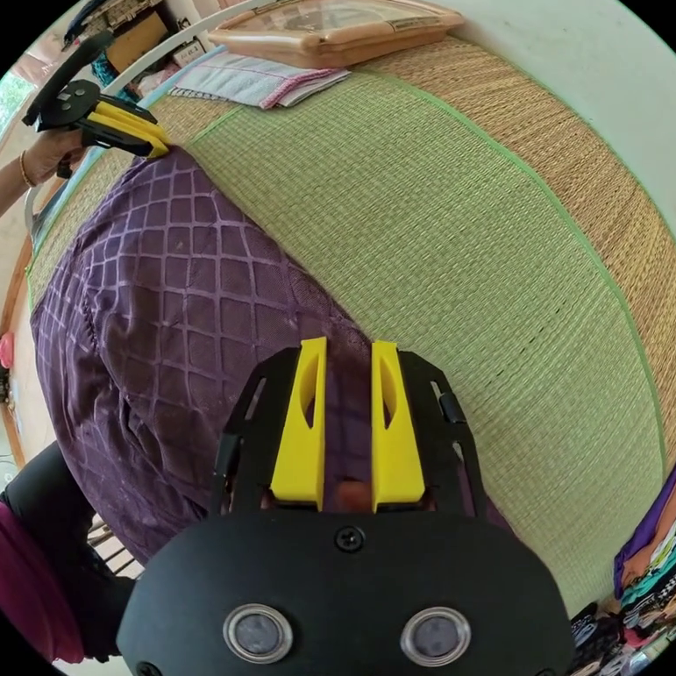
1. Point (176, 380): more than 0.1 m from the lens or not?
Yep.
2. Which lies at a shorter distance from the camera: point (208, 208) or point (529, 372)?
point (529, 372)
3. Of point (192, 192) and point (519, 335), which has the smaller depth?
point (519, 335)
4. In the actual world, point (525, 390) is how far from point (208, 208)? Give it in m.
0.380
